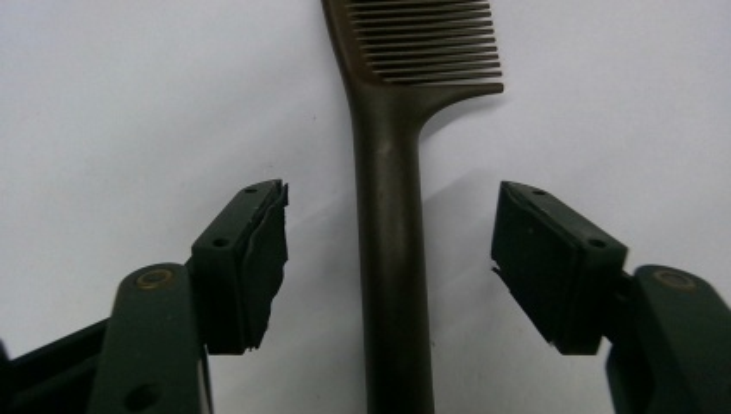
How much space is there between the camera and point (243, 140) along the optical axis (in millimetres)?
122

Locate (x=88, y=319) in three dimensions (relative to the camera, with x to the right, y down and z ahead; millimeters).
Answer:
(-94, 38, 125)

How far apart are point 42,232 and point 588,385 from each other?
0.18 meters

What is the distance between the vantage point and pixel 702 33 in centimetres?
10.8

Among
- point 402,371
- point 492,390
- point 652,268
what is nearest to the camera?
point 652,268

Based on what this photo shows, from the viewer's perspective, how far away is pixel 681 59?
0.11 m

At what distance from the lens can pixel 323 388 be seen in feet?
0.39

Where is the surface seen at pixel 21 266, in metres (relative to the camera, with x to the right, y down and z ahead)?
(-0.119, 0.020, 0.128)

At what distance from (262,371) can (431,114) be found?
94 mm

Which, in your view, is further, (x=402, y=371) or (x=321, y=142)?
(x=321, y=142)

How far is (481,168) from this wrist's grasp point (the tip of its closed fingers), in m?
0.03

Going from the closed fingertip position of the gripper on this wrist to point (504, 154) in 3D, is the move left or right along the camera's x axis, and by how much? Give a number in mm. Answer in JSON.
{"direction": "right", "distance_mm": 32}

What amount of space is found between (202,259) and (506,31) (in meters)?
0.10

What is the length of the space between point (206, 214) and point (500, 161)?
9.5 cm

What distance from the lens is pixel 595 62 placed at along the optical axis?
11.1 centimetres

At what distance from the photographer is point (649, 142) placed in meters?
0.11

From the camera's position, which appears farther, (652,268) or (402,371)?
(402,371)

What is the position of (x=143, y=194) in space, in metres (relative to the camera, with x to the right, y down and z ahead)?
(-0.074, -0.004, 0.125)

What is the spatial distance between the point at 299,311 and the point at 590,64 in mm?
116

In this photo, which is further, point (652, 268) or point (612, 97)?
point (612, 97)

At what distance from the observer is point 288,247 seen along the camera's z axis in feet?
0.39

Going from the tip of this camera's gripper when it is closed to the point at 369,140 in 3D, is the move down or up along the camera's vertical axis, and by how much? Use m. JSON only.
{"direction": "up", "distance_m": 0.019}

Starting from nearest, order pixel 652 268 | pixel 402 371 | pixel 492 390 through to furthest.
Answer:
pixel 652 268 → pixel 402 371 → pixel 492 390

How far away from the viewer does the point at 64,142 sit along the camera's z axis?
128mm

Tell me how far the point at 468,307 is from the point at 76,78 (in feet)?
0.49

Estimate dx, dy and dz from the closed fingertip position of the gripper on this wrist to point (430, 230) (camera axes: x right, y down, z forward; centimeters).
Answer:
(1.0, 0.5, 0.3)

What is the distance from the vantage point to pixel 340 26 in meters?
0.10
